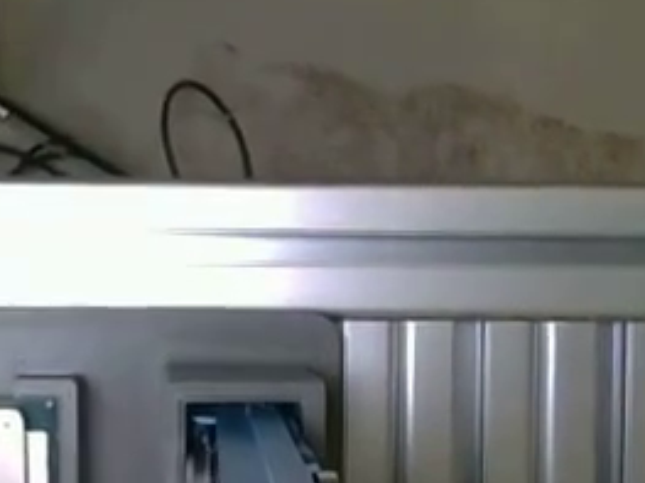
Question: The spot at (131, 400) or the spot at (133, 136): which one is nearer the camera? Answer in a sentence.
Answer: Comparing the spot at (131, 400) and the spot at (133, 136), the smaller distance from the camera belongs to the spot at (131, 400).

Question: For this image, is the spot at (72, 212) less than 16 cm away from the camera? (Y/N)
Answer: N

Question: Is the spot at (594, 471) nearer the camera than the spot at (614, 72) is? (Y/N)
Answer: Y

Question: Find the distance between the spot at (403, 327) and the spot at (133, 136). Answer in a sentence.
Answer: The segment joining the spot at (403, 327) and the spot at (133, 136) has a length of 86.5 cm.

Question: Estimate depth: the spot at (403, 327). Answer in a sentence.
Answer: Relative to the camera, the spot at (403, 327) sits at a depth of 27.7 cm.

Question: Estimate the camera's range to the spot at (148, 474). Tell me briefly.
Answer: The depth of the spot at (148, 474) is 25.6 cm.

